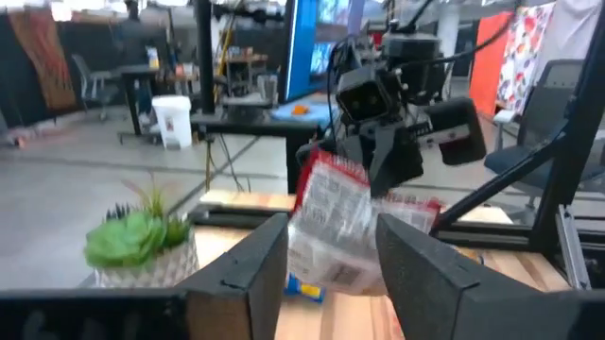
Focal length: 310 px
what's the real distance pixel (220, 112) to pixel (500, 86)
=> Around 5.28 metres.
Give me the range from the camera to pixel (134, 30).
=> Around 3.88 metres.
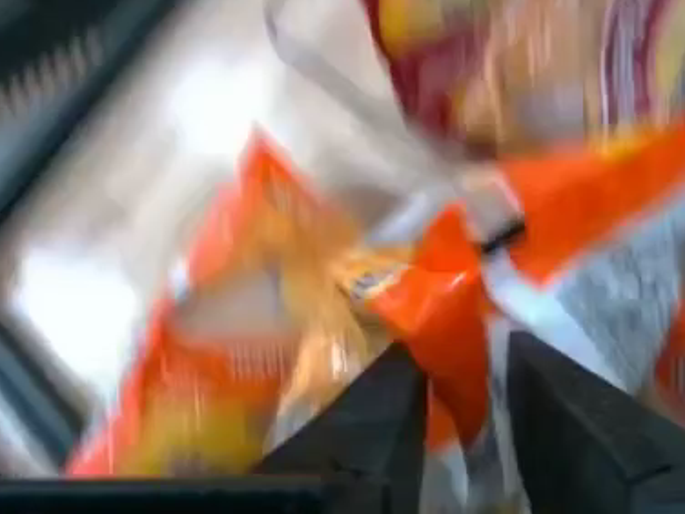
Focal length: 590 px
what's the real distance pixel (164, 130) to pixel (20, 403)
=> Around 0.19 metres.
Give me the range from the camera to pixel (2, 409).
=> Around 0.36 metres.
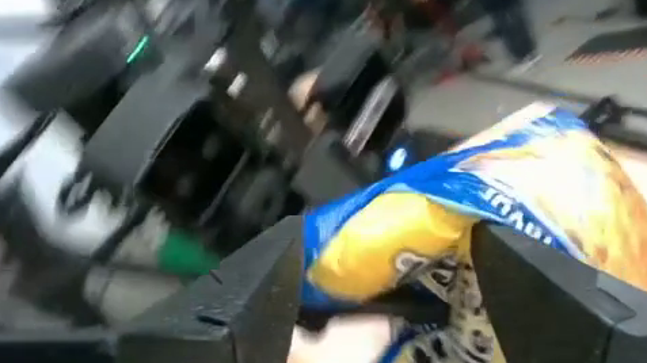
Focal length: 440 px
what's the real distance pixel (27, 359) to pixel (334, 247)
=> Around 0.09 metres.
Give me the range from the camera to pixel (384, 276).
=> Around 0.12 metres.
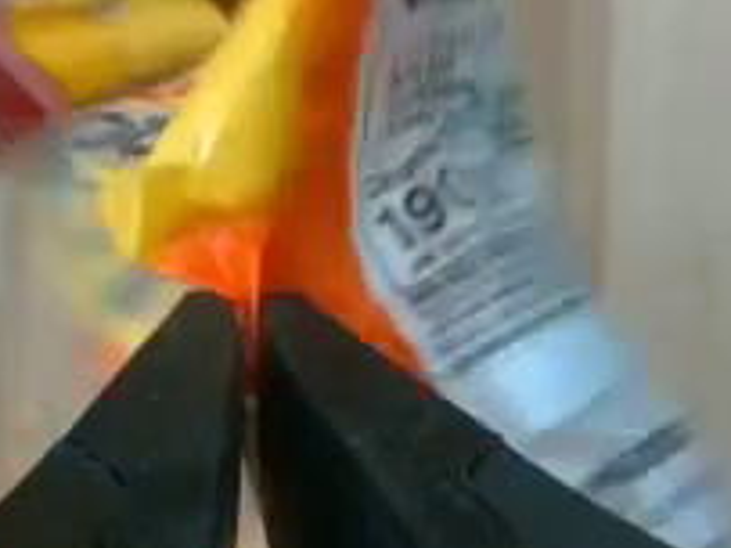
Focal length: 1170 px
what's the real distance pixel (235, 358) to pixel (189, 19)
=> Around 0.12 metres.
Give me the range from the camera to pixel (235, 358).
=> Around 0.09 metres.
